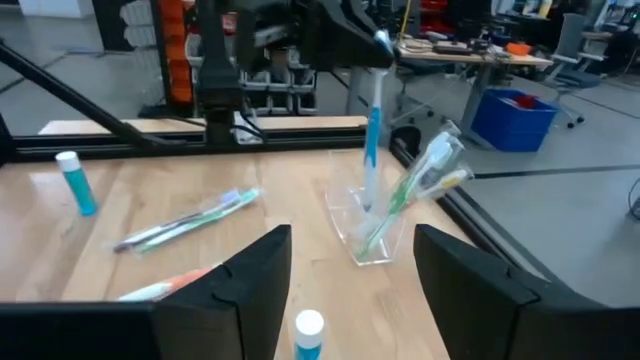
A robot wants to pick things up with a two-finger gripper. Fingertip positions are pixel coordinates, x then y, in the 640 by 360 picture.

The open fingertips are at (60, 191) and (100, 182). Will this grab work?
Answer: No

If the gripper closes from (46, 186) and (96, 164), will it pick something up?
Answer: Yes

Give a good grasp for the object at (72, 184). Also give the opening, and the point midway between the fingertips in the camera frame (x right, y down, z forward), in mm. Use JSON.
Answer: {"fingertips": [[54, 181], [92, 171]], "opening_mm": 44, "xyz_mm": [-340, -8, 440]}

